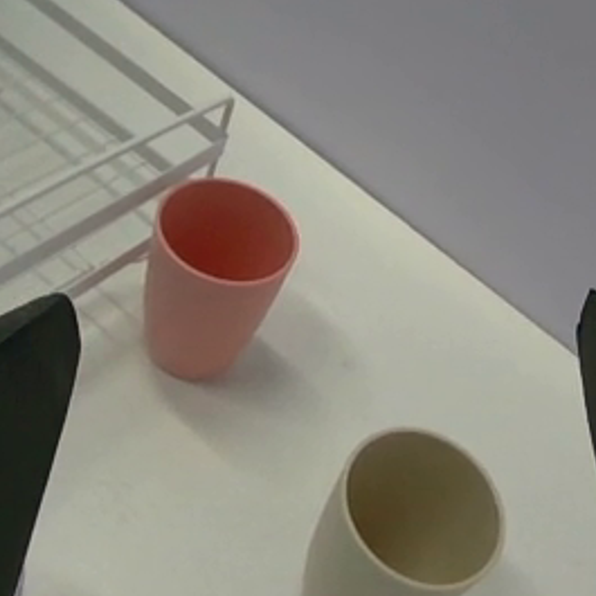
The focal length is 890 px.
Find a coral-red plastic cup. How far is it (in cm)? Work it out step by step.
Position in the image: (226, 239)
Edge pixels: (160, 366), (250, 185)
Span in the image = √((250 − 160)² + (366 − 185)²) = 202 px
Actual span ≈ 11.8 cm
Depth = focal length × actual span / span in the image = 890 × 11.8 / 202 = 52.0 cm
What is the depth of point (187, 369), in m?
0.512
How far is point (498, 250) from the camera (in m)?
0.641
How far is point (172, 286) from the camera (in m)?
0.461
